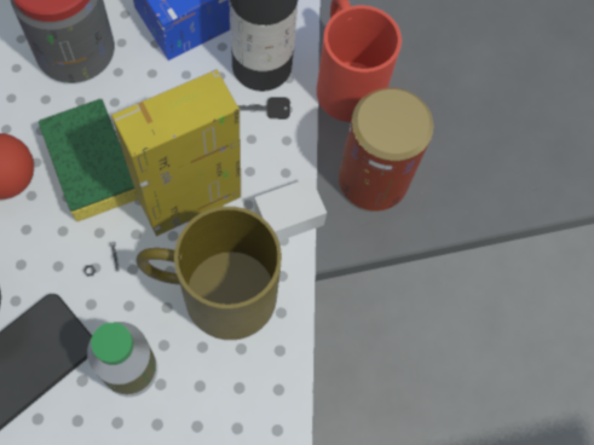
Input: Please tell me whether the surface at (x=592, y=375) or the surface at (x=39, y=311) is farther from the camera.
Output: The surface at (x=592, y=375)
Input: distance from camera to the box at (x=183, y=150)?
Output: 643 mm
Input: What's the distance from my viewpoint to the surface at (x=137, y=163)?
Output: 625 mm
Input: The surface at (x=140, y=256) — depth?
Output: 679 mm
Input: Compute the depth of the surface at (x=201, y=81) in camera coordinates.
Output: 634 mm
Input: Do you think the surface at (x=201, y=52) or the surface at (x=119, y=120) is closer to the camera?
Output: The surface at (x=119, y=120)
